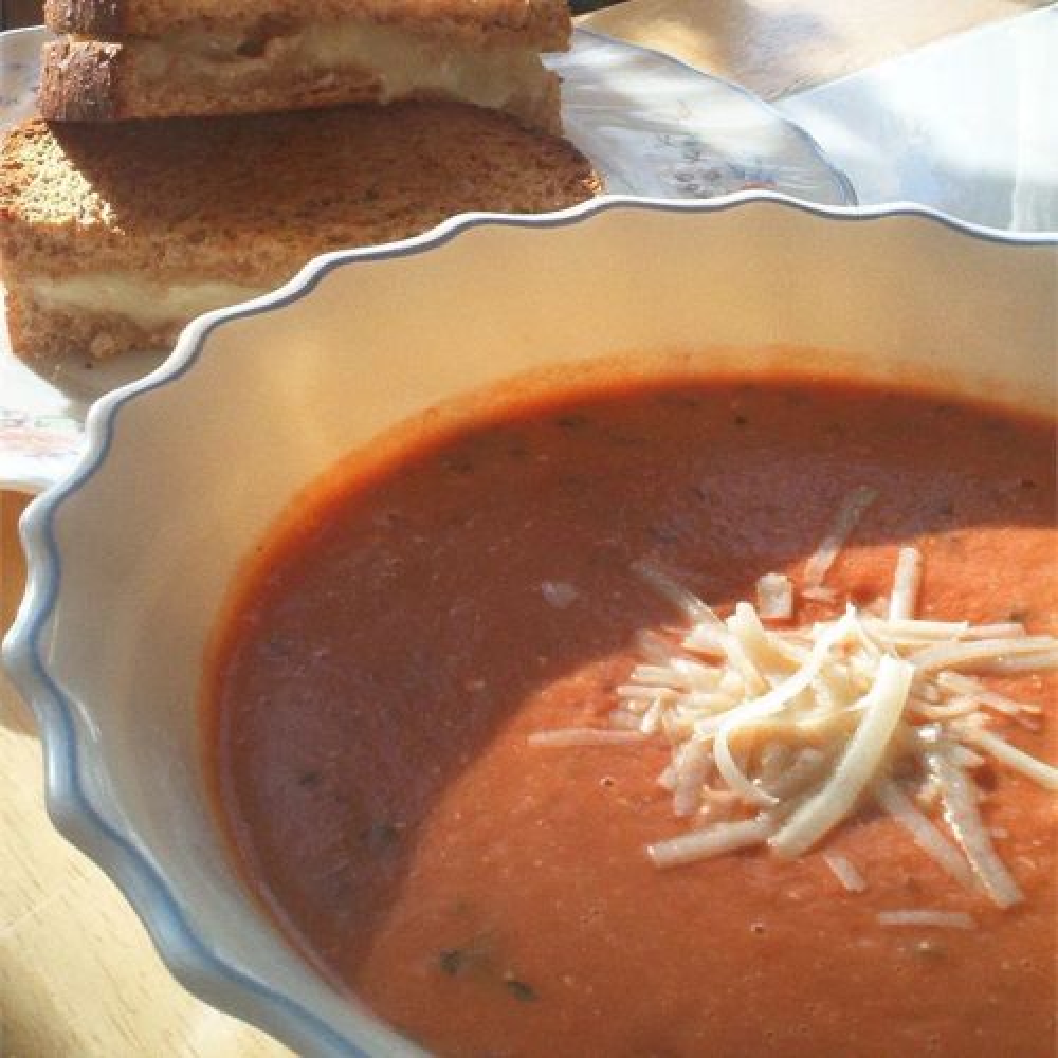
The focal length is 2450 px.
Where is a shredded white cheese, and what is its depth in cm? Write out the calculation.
Pixel: (851, 760)
Opposite edges: (794, 855), (910, 665)
Size in pixels = sqrt((910 - 794)^2 + (855 - 665)^2) = 223 px
Physical size ≈ 2.8 cm
Distance = focal length * physical size / size in pixels = 2450 * 2.8 / 223 = 30.8 cm
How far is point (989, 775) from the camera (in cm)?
31.3
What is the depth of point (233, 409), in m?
0.334
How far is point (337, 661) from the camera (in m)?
0.327
